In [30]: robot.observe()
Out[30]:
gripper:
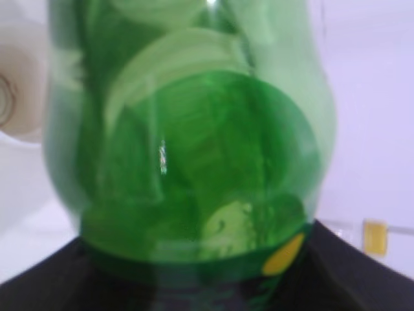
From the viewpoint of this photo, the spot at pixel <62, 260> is 0.07 m away.
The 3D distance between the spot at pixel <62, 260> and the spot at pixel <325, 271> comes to 0.06 m.
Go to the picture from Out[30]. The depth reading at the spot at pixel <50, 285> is 0.06 m.
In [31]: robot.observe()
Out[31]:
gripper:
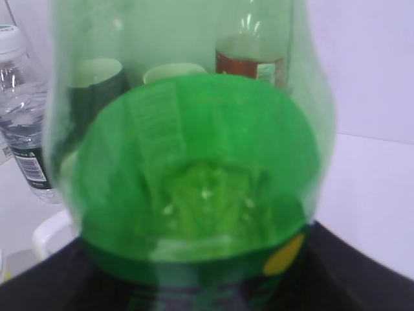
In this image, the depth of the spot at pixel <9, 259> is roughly 0.35 m.
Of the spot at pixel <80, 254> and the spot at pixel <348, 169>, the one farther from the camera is the spot at pixel <348, 169>.
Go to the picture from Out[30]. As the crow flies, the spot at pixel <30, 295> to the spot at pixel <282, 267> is 0.07 m.
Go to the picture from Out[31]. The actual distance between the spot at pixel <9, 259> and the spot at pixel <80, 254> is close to 0.33 m.
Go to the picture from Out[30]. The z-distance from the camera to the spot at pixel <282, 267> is 0.10 m.
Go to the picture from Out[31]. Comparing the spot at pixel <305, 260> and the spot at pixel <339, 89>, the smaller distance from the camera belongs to the spot at pixel <305, 260>.
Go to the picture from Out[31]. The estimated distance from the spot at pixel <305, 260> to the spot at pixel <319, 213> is 0.02 m.
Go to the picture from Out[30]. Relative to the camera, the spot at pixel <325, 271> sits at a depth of 0.07 m.
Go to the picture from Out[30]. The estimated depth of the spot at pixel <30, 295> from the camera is 0.06 m.
